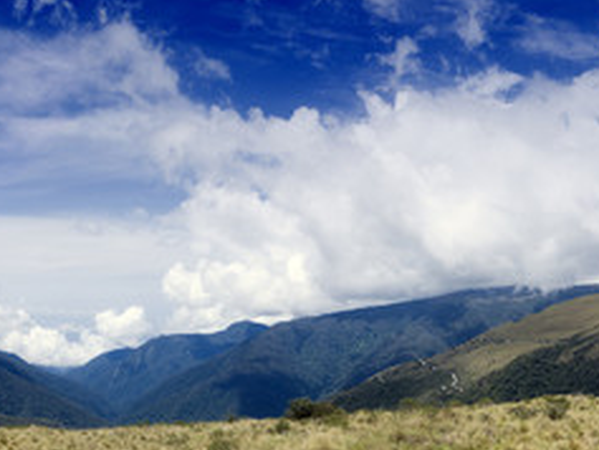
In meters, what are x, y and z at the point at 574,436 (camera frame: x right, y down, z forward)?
(8.46, 6.73, 24.70)

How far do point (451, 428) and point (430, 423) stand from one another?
203 cm

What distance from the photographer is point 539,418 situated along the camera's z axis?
2969 centimetres

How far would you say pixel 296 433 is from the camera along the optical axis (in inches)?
1242

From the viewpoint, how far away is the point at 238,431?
3446 cm

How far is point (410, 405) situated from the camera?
37.9 meters

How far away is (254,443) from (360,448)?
17.1ft

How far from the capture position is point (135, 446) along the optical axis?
30062 mm

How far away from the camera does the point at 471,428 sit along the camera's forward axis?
91.3ft

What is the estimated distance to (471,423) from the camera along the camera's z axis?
29.4m

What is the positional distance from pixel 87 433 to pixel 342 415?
43.2ft

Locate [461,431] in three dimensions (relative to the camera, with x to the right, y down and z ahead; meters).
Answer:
(5.57, 7.46, 27.28)

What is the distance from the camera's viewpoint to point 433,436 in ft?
87.2

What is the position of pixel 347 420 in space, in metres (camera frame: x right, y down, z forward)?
(2.00, 9.26, 34.63)

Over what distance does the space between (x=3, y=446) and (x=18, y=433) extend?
4.60 metres

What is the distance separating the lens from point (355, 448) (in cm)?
2515
